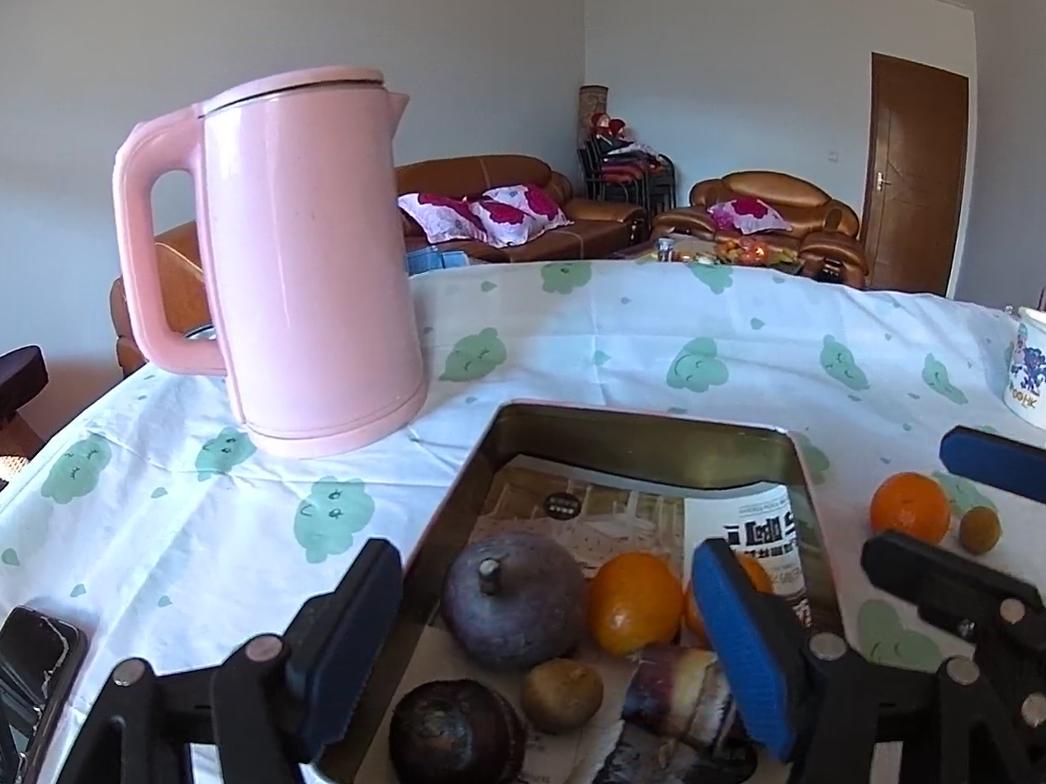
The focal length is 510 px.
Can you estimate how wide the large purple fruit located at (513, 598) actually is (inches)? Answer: 2 inches
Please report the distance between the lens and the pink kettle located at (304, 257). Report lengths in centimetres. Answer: 25 centimetres
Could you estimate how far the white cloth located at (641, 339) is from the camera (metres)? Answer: 0.40 metres
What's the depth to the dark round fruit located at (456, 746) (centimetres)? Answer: 12 centimetres
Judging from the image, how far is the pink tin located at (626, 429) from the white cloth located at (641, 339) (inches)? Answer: 7 inches
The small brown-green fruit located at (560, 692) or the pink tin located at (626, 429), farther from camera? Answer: The pink tin
